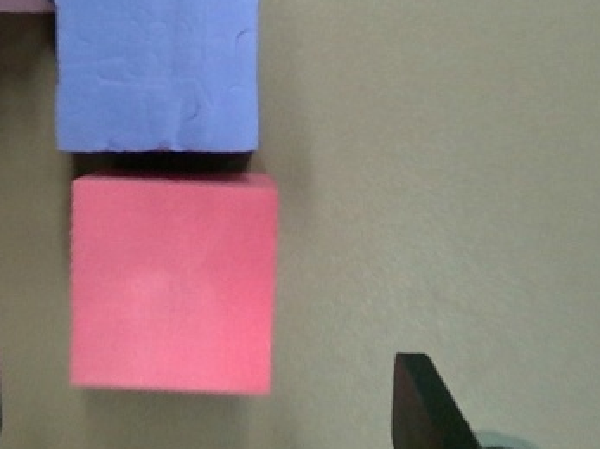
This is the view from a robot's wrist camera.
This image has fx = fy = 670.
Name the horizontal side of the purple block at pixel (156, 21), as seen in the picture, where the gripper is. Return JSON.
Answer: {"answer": "right"}
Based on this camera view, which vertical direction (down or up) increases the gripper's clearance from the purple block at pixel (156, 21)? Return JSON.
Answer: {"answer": "down"}
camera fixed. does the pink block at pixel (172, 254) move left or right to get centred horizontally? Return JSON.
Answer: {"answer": "right"}
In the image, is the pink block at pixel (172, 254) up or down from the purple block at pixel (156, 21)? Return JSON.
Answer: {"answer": "down"}
